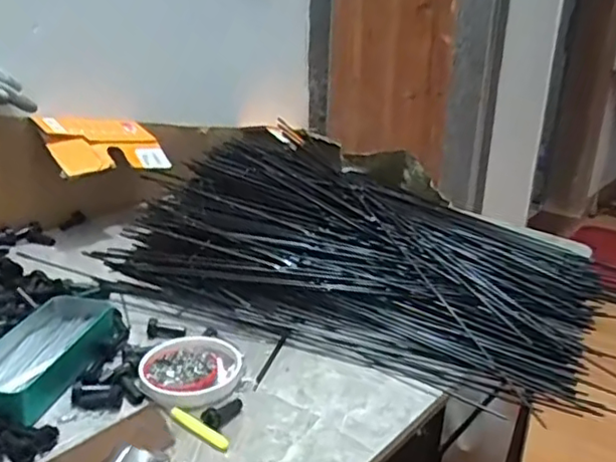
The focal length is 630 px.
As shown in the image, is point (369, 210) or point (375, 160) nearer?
point (369, 210)

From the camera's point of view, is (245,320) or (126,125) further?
(126,125)

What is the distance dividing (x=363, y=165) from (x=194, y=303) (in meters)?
0.697

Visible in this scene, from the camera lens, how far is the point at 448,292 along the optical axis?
26.62 inches

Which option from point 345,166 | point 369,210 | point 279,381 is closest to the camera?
point 279,381

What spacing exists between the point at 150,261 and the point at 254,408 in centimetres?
26.6

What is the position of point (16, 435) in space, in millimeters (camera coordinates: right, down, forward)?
(-226, 159, 502)

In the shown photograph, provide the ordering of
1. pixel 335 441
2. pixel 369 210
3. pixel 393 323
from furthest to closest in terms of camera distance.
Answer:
1. pixel 369 210
2. pixel 393 323
3. pixel 335 441

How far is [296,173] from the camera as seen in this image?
863 mm

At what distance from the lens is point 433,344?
635 millimetres

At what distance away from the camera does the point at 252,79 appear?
4.755ft

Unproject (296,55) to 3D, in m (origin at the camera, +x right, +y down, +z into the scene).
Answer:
(-0.023, -0.366, 1.313)

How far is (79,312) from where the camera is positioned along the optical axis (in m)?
0.654

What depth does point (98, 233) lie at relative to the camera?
2.987 feet

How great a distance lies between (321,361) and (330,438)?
0.110 metres

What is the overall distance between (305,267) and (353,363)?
143 millimetres

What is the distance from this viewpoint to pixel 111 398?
551 mm

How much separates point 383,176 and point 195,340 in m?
0.795

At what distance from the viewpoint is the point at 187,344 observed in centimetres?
61.9

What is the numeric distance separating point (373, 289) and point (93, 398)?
0.304m

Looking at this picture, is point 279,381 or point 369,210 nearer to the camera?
point 279,381

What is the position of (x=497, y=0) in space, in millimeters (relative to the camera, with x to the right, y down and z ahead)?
(638, -775, 2075)

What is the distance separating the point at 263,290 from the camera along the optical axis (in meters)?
0.702
